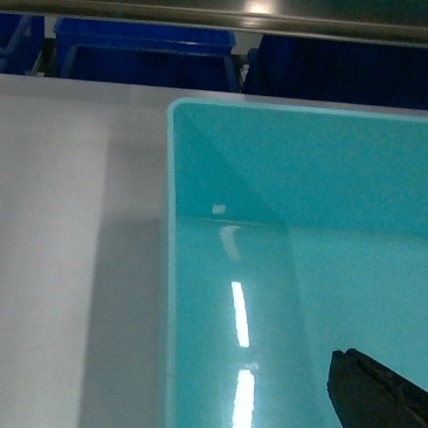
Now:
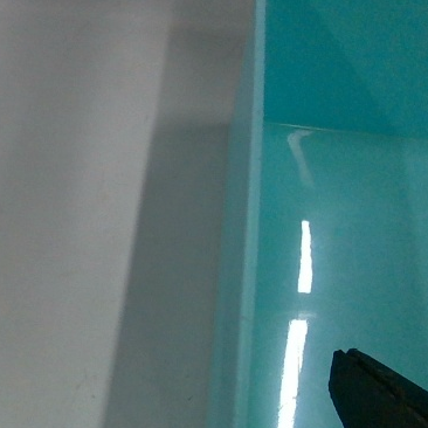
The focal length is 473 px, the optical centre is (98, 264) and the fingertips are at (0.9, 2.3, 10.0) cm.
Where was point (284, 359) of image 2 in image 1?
[233, 403]
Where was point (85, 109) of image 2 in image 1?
[43, 209]
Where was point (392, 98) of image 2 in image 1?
[274, 199]
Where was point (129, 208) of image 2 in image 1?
[84, 291]
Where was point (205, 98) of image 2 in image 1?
[140, 198]
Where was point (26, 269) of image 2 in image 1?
[2, 345]
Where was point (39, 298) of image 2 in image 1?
[14, 368]
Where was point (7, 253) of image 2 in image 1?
out of view
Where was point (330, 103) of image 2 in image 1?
[230, 203]
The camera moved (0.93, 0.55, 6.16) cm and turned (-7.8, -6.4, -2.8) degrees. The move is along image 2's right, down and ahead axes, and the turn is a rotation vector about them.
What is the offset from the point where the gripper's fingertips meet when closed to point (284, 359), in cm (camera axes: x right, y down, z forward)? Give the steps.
In image 1: (233, 403)
Lens distortion: small
Corrected for the turn = (233, 403) rotated by (7.8, 6.4, 2.8) degrees = (281, 347)
Disparity in y = 347 - 359 = -12 px
Pixels from centre = 347 - 264 = 83 px
Depth = (focal length * move down - pixels from centre * move ahead) / disparity = (473 * 0.55 - 83 * 6.16) / (-12) = (260.15 - 511.28) / (-12) = -251.13 / (-12) = 20.9 cm
Right of the camera = (x - centre x) * depth / focal length = (284 - 98) * 20.9 / 473 = 8.2 cm
Down from the camera = (y - centre y) * depth / focal length = (359 - 264) * 20.9 / 473 = 4.2 cm
From the fingertips = (right, down, depth) - fingertips = (8.2, 4.2, 20.9) - (0.9, 2.3, 10.0) = (7.3, 1.9, 10.9) cm
Is that point where the fingertips would close? no
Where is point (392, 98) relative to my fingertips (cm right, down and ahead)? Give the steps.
In image 1: (274, 199)
Lens distortion: small
Corrected for the turn = (274, 199) rotated by (7.8, 6.4, 2.8) degrees = (348, 137)
Disparity in x = 348 - 392 = -44 px
Pixels from centre = 348 - 98 = 250 px
Depth = (focal length * move right - pixels from centre * move ahead) / disparity = (473 * 0.93 - 250 * 6.16) / (-44) = (439.89 - 1540) / (-44) = -1100.11 / (-44) = 25.0 cm
Right of the camera: about 15.7 cm
Down from the camera: about -8.9 cm
From the fingertips = (right, down, depth) - fingertips = (15.7, -8.9, 25.0) - (0.9, 2.3, 10.0) = (14.8, -11.2, 15.0) cm
Is that point where the fingertips would close? no
